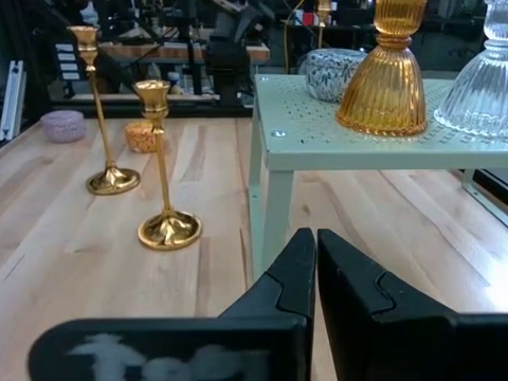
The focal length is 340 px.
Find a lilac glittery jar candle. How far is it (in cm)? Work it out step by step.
Location: (64, 127)
Opposite edges: (61, 111), (65, 142)
Apparent span = √((65 − 61)² + (142 − 111)²) = 31 px
Real span ≈ 5.1 cm
Distance from the camera = focal length × real span / apparent span = 340 × 5.1 / 31 = 55.9 cm
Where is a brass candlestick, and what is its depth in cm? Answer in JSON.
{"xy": [115, 180], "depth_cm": 44.8}
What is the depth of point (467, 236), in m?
0.397
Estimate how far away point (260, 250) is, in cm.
35.7
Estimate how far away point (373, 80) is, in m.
0.236
